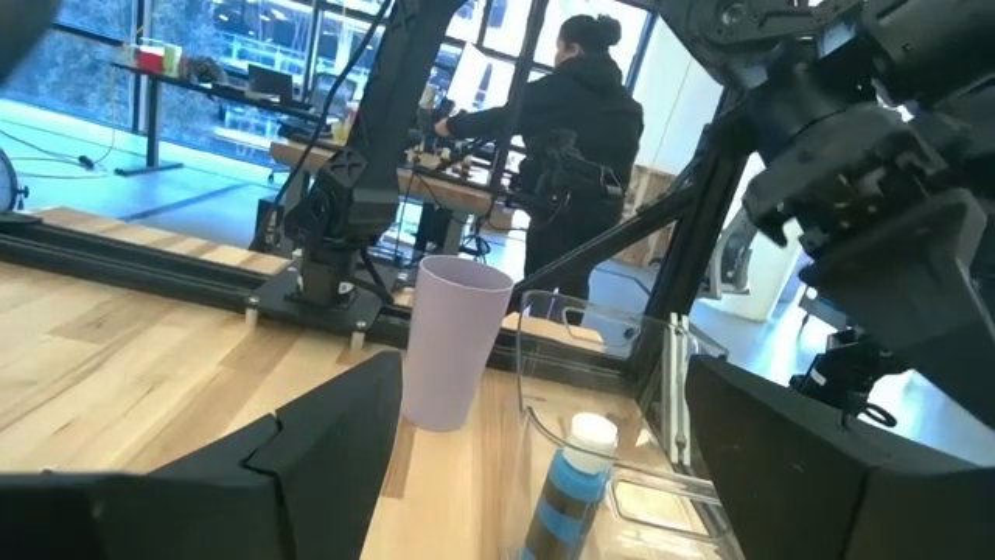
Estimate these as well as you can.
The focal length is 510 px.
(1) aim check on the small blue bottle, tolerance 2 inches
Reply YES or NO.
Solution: NO.
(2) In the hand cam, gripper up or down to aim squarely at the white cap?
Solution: down
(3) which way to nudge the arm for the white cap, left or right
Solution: right
